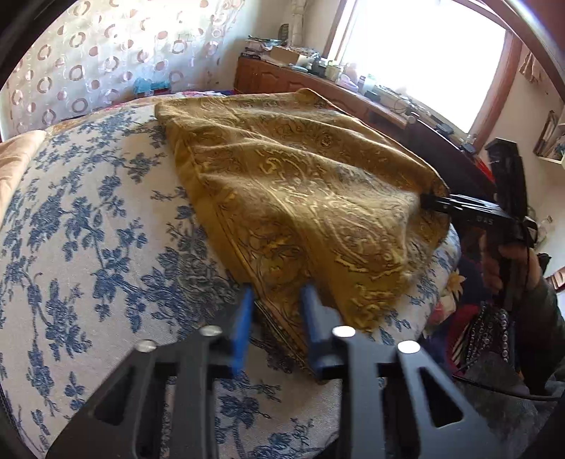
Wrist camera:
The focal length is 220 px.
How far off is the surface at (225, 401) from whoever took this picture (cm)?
The distance from the camera to the surface at (225, 401) is 8.7 centimetres.
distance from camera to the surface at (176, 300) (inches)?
From where the picture was taken, the surface at (176, 300) is about 4.4 inches away.
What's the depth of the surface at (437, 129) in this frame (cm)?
The surface at (437, 129) lies at roughly 88.0 centimetres from the camera.
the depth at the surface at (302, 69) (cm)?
The surface at (302, 69) sits 128.4 centimetres from the camera.
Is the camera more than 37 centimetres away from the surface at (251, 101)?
No.
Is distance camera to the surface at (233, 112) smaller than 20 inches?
Yes.
